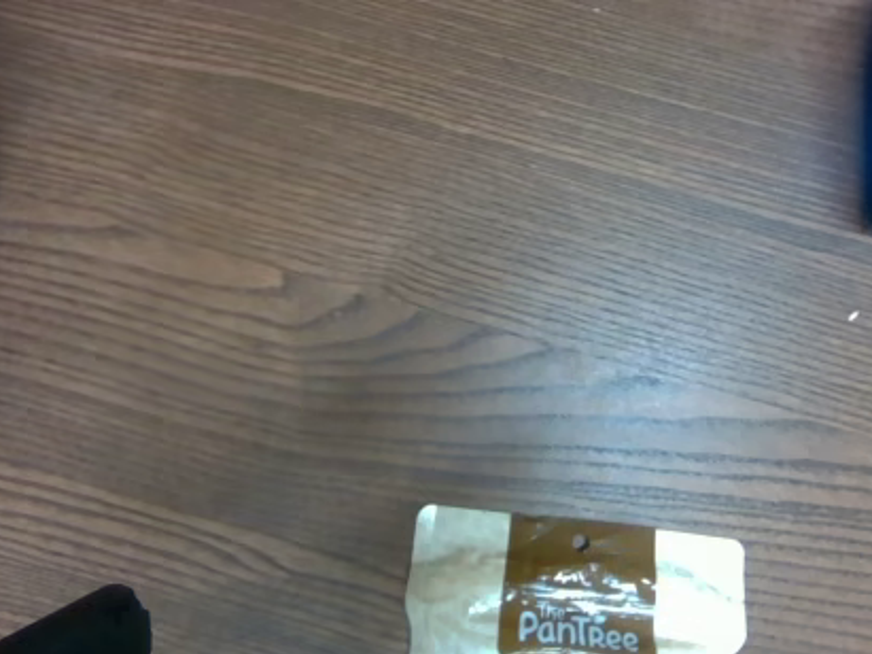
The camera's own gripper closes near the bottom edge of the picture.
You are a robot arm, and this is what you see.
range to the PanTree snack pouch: 31.0 cm
